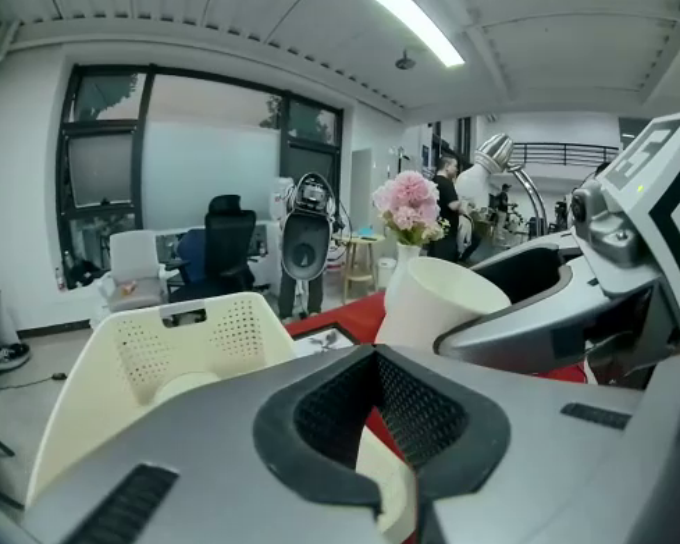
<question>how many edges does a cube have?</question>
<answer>12 edges</answer>
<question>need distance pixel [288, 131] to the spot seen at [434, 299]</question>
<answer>304 cm.</answer>
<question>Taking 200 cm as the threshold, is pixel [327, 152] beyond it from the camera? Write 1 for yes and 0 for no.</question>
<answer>1</answer>
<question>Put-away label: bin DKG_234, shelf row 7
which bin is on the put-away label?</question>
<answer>DKG_234</answer>
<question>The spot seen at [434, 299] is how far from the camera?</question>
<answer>11 cm.</answer>
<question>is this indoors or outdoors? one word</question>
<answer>indoors</answer>
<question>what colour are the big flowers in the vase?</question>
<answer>pink</answer>
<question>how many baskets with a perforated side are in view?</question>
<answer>one</answer>
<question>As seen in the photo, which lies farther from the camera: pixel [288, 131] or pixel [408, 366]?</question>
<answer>Pixel [288, 131].</answer>
